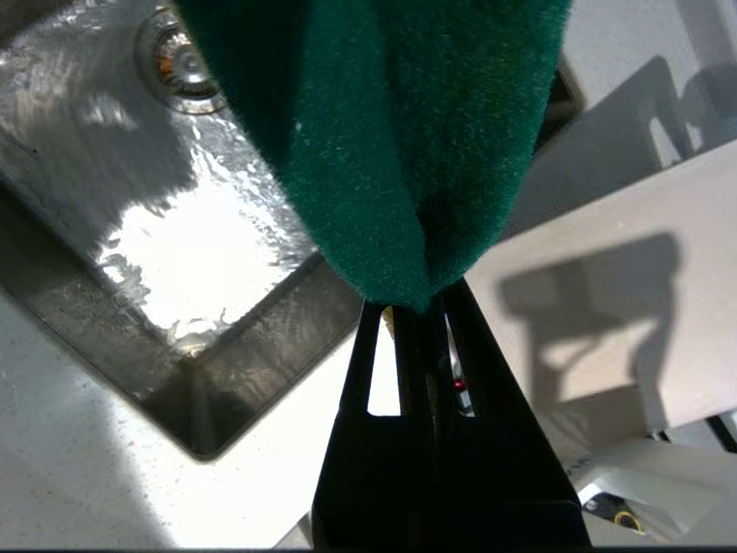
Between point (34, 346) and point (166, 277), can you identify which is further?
point (166, 277)

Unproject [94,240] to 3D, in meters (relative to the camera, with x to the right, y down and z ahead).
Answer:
(-0.305, -0.039, 0.560)

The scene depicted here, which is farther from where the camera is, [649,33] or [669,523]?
[649,33]

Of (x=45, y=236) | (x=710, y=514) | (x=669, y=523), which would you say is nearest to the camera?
(x=710, y=514)

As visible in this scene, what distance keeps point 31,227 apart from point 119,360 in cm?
18.9

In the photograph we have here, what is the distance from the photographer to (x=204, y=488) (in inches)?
16.10

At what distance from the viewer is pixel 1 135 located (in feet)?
1.71

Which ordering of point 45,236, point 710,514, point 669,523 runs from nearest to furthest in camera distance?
point 710,514 → point 669,523 → point 45,236

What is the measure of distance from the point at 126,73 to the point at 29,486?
423 mm

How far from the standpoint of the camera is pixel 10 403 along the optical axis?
353 millimetres

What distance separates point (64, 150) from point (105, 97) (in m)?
0.07

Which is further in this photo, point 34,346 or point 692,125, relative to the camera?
point 692,125

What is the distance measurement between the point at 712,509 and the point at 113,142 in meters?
0.65

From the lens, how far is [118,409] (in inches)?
14.88

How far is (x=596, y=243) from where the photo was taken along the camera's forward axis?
0.39 metres

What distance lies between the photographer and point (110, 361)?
1.360 feet

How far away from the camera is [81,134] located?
548 mm

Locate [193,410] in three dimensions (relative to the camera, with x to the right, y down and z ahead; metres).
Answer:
(-0.169, 0.130, 0.484)

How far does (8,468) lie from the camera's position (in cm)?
35.7

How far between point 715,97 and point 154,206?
66.5 centimetres

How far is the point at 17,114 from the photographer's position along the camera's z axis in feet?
1.72

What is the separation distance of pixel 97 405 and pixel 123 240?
0.828 feet

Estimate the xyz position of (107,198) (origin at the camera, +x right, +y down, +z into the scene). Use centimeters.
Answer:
(-29.2, -8.6, 56.1)
